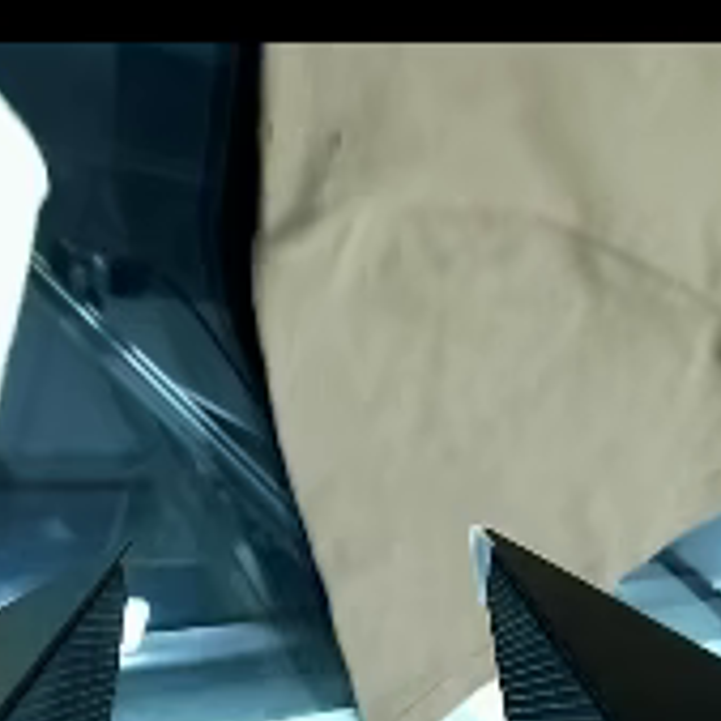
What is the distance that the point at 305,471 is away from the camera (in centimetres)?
27.3

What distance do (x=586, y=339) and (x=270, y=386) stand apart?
0.358ft

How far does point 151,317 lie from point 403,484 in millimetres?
102

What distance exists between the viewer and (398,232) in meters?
0.25

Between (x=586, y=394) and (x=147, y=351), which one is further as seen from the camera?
(x=586, y=394)

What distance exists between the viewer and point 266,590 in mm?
291

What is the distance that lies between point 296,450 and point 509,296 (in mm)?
73

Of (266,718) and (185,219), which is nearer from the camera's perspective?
(185,219)

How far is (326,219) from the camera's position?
23.8 centimetres

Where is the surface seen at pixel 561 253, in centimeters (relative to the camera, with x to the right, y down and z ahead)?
(5.5, -2.9, 28.7)

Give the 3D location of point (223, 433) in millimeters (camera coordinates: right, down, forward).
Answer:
(-34, 18, 255)

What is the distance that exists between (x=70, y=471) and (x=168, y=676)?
8.2cm

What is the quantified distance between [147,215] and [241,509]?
0.296 feet

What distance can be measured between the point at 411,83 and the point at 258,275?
0.05m

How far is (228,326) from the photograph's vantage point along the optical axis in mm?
241

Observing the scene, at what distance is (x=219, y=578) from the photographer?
27.7 cm

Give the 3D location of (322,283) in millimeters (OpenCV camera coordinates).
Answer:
(-9, -18, 245)

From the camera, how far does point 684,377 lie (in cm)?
35.6

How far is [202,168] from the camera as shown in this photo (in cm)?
21.9

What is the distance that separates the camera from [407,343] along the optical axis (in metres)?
0.27

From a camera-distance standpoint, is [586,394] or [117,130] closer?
[117,130]
